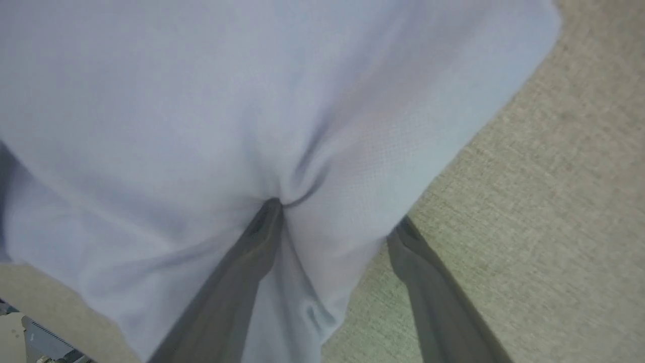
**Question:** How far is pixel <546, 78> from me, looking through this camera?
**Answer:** 3.0 in

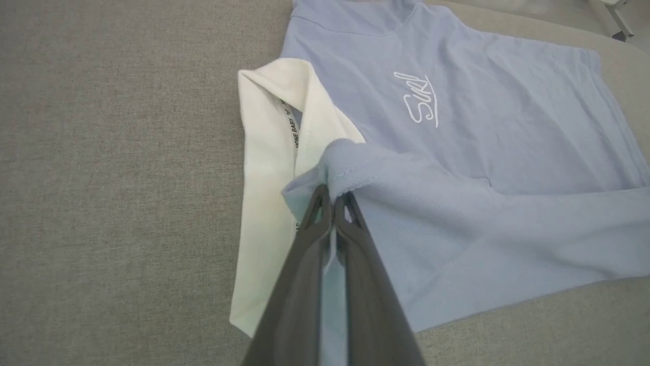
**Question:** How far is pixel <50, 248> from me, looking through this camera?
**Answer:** 5.9 in

